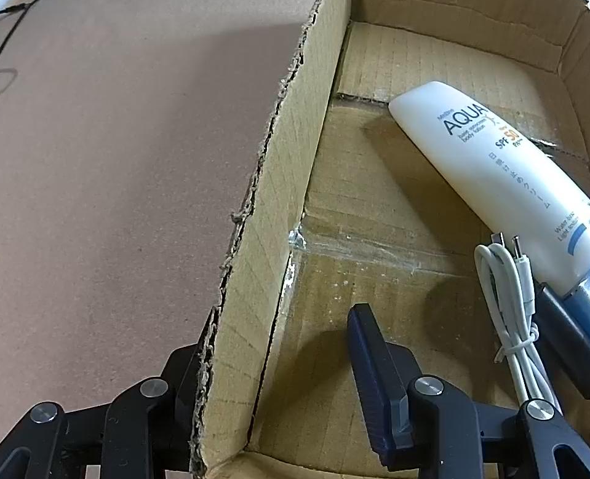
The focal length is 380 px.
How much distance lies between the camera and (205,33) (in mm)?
211

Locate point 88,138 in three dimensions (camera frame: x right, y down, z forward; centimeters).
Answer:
(-10.9, -5.2, 17.3)

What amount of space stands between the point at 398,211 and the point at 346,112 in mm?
58

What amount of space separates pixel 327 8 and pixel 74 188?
0.143m

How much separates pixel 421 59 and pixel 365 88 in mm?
48

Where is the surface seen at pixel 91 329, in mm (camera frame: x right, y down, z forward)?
(-80, 37, 132)

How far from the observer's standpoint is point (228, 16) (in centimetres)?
21.9

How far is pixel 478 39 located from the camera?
0.197 meters

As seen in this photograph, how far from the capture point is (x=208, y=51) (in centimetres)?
20.2

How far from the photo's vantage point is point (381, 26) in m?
0.207

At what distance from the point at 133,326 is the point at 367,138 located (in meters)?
0.129

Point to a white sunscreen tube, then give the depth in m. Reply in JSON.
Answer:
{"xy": [508, 179], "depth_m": 0.128}

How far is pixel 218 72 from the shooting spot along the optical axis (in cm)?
19.2

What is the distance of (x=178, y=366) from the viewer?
86mm

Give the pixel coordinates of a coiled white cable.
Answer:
(508,302)

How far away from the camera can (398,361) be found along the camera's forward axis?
91mm

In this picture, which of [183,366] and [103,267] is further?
[103,267]

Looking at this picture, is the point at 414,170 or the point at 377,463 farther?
the point at 414,170

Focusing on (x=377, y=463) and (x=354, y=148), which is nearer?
(x=377, y=463)
